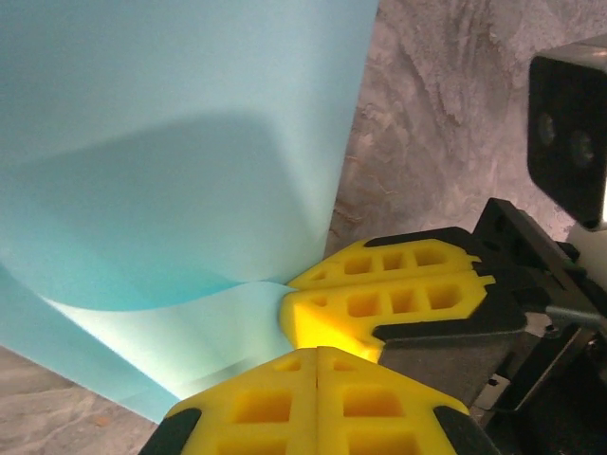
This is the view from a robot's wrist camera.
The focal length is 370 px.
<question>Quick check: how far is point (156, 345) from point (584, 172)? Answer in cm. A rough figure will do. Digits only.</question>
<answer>12</answer>
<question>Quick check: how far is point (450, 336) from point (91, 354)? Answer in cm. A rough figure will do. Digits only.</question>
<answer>9</answer>
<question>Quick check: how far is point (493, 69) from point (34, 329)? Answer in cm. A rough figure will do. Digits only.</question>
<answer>27</answer>
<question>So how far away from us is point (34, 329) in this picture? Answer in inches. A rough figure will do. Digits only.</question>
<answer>3</answer>
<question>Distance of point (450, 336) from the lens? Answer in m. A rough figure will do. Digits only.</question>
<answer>0.10</answer>
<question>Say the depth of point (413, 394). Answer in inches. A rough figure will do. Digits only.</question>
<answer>3</answer>
